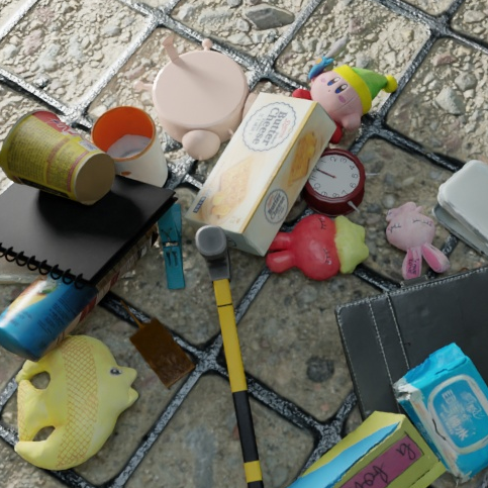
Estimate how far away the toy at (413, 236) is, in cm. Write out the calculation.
Edge pixels: (413, 201), (438, 273)
Actual span ≈ 9.7 cm
Span in pixels = sqrt((438 - 413)^2 + (273 - 201)^2) = 76 px
Focal length ≈ 930 px
Distance from the camera = focal length * actual span / span in pixels = 930 * 9.7 / 76 = 118.7 cm
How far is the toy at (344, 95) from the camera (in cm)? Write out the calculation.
Edge pixels: (392, 76), (330, 142)
Actual span ≈ 12.5 cm
Span in pixels = sqrt((392 - 330)^2 + (142 - 76)^2) = 91 px
Distance from the camera = focal length * actual span / span in pixels = 930 * 12.5 / 91 = 127.7 cm
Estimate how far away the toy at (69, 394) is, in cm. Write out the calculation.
Edge pixels: (76, 335), (76, 466)
Actual span ≈ 15.5 cm
Span in pixels = 466 - 335 = 131 px
Distance from the camera = focal length * actual span / span in pixels = 930 * 15.5 / 131 = 110.0 cm
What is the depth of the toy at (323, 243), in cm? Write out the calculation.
Edge pixels: (270, 245), (369, 256)
Actual span ≈ 12.7 cm
Span in pixels = sqrt((369 - 270)^2 + (256 - 245)^2) = 100 px
Distance from the camera = focal length * actual span / span in pixels = 930 * 12.7 / 100 = 118.1 cm
